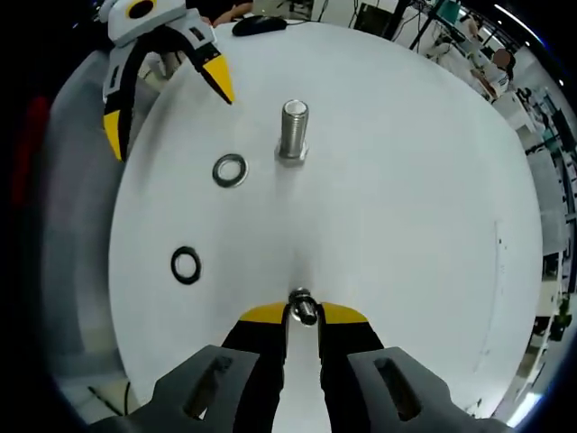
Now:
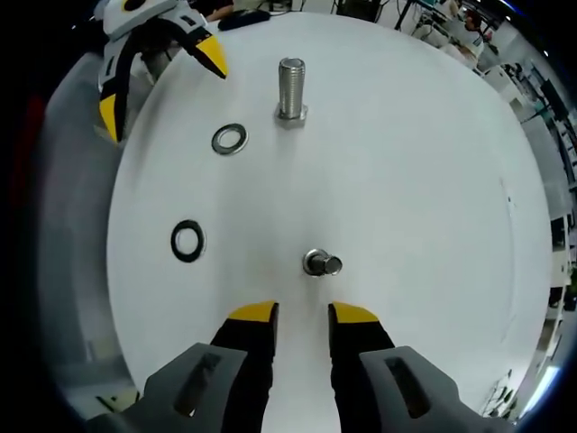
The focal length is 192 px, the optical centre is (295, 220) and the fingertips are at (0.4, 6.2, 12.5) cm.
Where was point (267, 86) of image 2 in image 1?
[271, 116]
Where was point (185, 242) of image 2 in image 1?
[184, 266]
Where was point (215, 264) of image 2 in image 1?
[211, 289]
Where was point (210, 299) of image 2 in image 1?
[205, 317]
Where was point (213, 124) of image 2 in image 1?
[215, 150]
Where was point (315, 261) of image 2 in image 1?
[298, 297]
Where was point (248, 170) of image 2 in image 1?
[246, 204]
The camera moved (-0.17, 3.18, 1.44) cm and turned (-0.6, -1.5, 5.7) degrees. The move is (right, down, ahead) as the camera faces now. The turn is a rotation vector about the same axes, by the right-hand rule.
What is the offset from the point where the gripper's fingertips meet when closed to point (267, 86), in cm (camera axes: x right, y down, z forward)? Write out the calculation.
In image 1: (271, 116)
Lens distortion: too large to triangulate
Depth ≈ 17.5 cm
Right of the camera ≈ -3.1 cm
Down from the camera ≈ -15.1 cm
Offset = (right, down, depth) - fingertips = (-3.1, -15.1, 17.5) - (0.4, 6.2, 12.5) = (-3.5, -21.3, 5.0) cm
Between the fingers? no
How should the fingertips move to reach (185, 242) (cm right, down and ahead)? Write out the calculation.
In image 1: (184, 266)
Lens distortion: too large to triangulate
Depth ≈ 14.1 cm
Right of the camera ≈ -9.1 cm
Down from the camera ≈ 1.8 cm
Offset = (right, down, depth) - fingertips = (-9.1, 1.8, 14.1) - (0.4, 6.2, 12.5) = (-9.5, -4.4, 1.6) cm
Between the fingers? no
